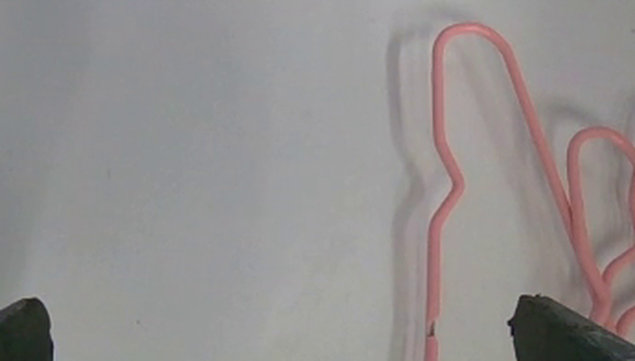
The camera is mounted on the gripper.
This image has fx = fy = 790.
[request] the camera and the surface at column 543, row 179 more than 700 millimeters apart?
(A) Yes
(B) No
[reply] B
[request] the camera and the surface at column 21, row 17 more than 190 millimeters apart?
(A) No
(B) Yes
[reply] B
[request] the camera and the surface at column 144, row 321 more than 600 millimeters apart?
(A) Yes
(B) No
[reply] B
